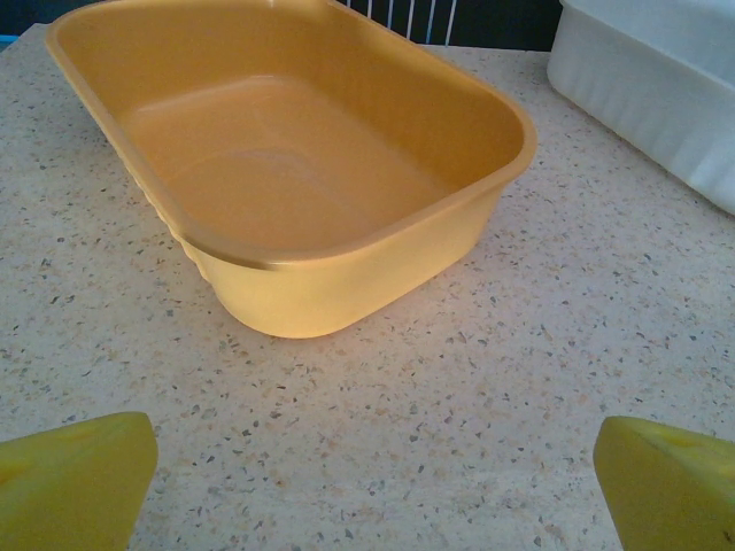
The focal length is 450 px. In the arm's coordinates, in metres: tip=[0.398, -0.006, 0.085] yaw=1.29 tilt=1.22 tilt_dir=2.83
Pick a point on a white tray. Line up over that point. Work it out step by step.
White tray: at (655, 92)
Going straight down, the gripper lands at: (354, 530)
Offset right in the image: about 0.179 m
Offset up in the image: about 0.240 m
Image right, in the arm's axes = (cos(yaw), sin(yaw)) = (cos(1.29), sin(1.29)) = (0.277, 0.961)
Image up, in the arm's axes = (-sin(yaw), cos(yaw)) = (-0.961, 0.277)
Move = offset right * image right + offset up * image up = 0.179 * (0.277, 0.961) + 0.240 * (-0.961, 0.277) = (-0.181, 0.238) m
Target = tip + move = (0.398, -0.006) + (-0.181, 0.238) = (0.217, 0.232) m
Length of the move = sqrt((-0.181)^2 + 0.238^2) = 0.299 m
Lined up to begin with (within 0.02 m)? 0.299 >= 0.02, so no
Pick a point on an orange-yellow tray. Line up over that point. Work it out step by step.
Orange-yellow tray: at (345, 276)
Going straight down, the gripper lands at: (354, 530)
Offset right in the image: about -0.008 m
Offset up in the image: about 0.067 m
Image right, in the arm's axes = (cos(yaw), sin(yaw)) = (cos(1.29), sin(1.29)) = (0.277, 0.961)
Image up, in the arm's axes = (-sin(yaw), cos(yaw)) = (-0.961, 0.277)
Move = offset right * image right + offset up * image up = -0.008 * (0.277, 0.961) + 0.067 * (-0.961, 0.277) = (-0.067, 0.011) m
Target = tip + move = (0.398, -0.006) + (-0.067, 0.011) = (0.331, 0.005) m
Length of the move = sqrt((-0.067)^2 + 0.011^2) = 0.068 m
Lined up to begin with (within 0.02 m)? 0.068 >= 0.02, so no
